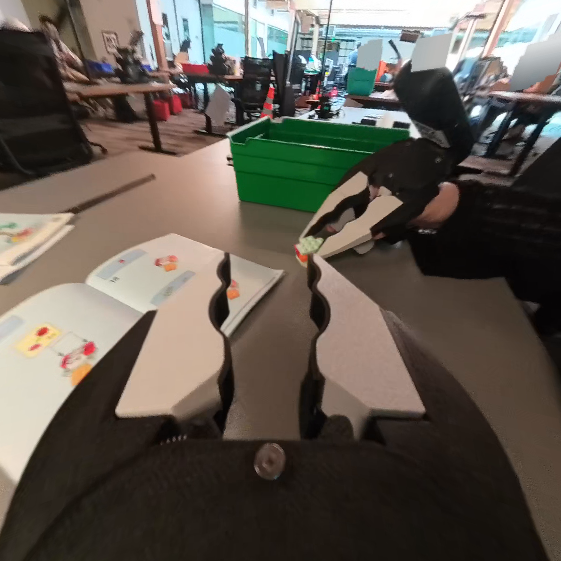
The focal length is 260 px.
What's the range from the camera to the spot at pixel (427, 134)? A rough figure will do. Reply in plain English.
Somewhere near 26 centimetres.

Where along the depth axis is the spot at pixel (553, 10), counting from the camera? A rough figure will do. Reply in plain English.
About 423 centimetres.

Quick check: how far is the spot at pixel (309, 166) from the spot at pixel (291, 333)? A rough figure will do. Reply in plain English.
Around 26 centimetres.

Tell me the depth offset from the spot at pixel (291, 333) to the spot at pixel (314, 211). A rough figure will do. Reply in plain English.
The spot at pixel (314, 211) is farther by 20 centimetres.

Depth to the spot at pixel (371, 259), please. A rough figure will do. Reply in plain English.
Depth: 34 centimetres.

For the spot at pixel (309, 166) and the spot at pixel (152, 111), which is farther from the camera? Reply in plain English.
The spot at pixel (152, 111) is further away.

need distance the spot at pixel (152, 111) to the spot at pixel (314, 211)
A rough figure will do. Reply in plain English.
About 352 centimetres.

